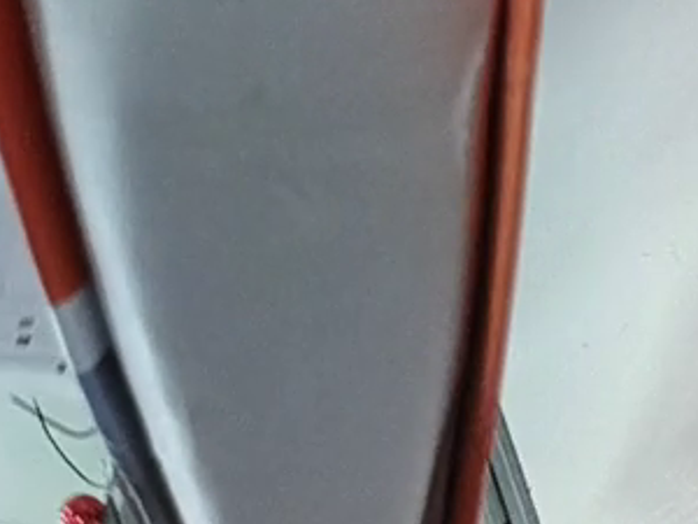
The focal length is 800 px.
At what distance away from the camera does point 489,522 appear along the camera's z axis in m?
0.40

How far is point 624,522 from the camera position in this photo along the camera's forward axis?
12.72 inches

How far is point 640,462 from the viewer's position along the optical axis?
1.064ft

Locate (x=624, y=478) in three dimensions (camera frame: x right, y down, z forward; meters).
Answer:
(0.120, 0.097, 0.331)

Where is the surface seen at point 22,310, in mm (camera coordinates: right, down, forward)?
(-178, 30, 413)

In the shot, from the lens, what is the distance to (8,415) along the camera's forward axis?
154.3 cm

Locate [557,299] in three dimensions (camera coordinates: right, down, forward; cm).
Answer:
(10.5, 2.0, 39.5)

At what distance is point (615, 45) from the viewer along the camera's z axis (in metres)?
0.40

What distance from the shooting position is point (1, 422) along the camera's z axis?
1541mm

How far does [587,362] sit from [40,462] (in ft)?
4.90

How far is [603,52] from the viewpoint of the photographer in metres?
0.41

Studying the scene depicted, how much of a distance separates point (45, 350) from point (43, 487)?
4.509ft

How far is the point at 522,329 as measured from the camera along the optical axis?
41.2 cm

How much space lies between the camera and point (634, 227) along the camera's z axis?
361 mm
